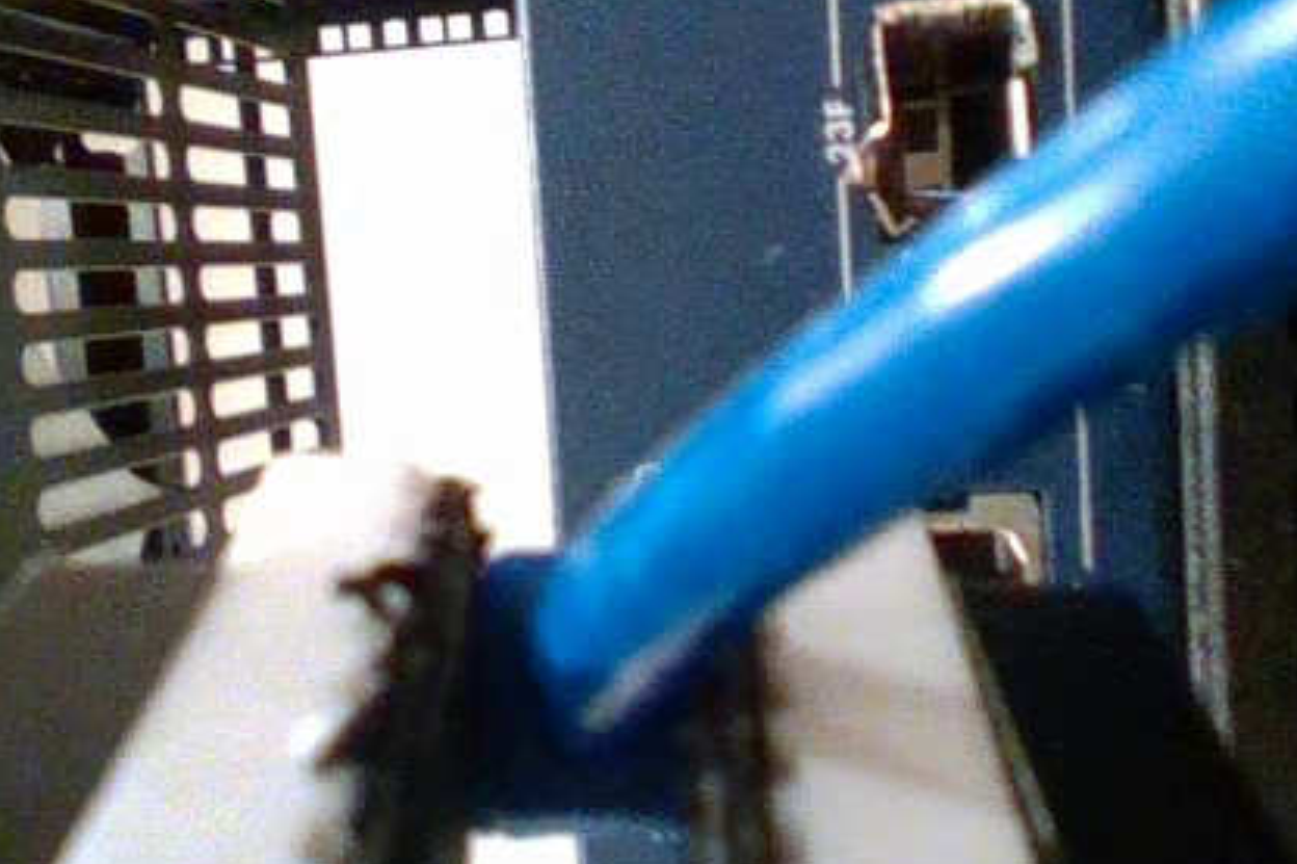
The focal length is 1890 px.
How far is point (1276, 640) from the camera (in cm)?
11.9
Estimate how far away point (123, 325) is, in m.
0.41
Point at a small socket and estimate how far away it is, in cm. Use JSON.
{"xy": [952, 101], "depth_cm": 12.8}
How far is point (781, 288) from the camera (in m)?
0.13
